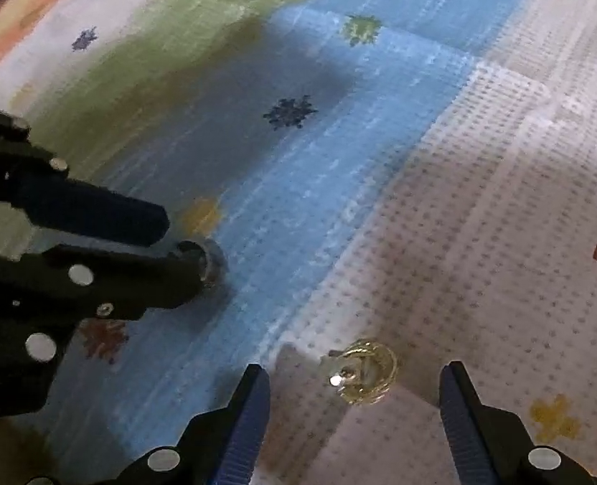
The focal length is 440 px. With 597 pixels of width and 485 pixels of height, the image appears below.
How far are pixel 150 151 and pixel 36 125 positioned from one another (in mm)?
100

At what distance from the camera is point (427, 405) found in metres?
0.117

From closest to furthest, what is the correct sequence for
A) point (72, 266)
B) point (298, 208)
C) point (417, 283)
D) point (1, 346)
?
point (1, 346)
point (72, 266)
point (417, 283)
point (298, 208)

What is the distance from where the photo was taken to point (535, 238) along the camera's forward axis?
13.1cm

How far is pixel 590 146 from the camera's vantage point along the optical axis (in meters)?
0.141

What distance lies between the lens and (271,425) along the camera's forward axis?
4.94 inches

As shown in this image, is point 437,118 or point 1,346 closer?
point 1,346

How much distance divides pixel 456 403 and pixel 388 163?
0.303ft

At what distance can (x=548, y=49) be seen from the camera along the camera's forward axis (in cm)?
17.0

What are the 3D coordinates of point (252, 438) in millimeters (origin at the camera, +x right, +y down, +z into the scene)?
(-12, 47, 100)

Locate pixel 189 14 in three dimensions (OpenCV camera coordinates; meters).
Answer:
(-0.071, -0.140, 0.241)

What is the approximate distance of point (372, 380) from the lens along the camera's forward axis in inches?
4.88

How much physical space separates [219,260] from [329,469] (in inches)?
3.17

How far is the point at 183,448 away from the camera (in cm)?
8.1

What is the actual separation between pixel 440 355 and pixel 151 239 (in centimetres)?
10.9

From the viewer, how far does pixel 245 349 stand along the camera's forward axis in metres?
0.139

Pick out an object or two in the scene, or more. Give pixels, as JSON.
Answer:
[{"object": "silver ring", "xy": [210, 261]}, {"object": "gold ring", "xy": [364, 372]}]

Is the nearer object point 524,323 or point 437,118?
point 524,323
